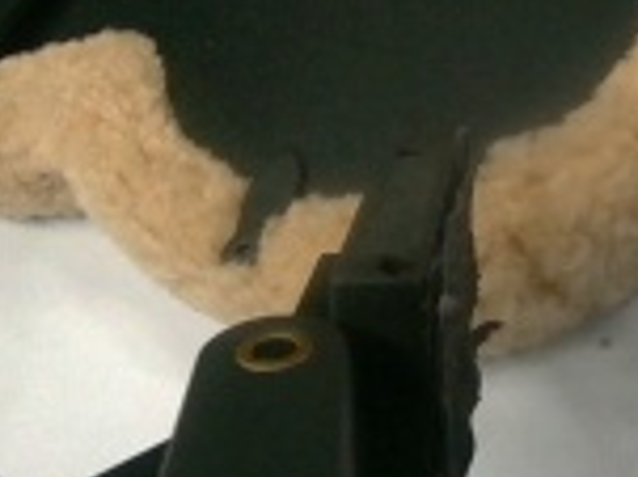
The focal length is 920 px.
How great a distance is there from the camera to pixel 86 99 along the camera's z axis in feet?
0.550

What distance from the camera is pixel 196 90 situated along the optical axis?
0.528ft

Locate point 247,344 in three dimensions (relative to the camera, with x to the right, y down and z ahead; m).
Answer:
(-0.005, 0.008, 0.076)

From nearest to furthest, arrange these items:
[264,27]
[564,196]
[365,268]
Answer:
[365,268], [564,196], [264,27]

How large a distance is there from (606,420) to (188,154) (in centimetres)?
7.8

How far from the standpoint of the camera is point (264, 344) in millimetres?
76

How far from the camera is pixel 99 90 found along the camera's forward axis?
0.167 meters

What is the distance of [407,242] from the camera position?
8.0 cm

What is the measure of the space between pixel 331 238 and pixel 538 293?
1.22 inches

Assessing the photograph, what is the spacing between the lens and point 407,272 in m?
0.076

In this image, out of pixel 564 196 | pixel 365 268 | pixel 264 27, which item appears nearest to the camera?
pixel 365 268

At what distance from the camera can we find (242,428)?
6.7cm

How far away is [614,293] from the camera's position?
0.438 feet

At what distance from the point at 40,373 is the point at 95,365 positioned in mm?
11

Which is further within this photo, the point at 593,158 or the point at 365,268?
the point at 593,158

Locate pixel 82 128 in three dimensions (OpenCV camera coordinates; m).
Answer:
(-0.039, -0.019, 0.165)

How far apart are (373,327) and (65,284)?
0.407 feet

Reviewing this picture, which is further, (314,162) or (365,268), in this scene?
(314,162)

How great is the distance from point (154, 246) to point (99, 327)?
37 mm

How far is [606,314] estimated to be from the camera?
0.145 metres

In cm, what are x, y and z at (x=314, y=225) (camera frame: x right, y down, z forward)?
(0.0, -0.2, 13.3)

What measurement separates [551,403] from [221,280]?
0.053 metres
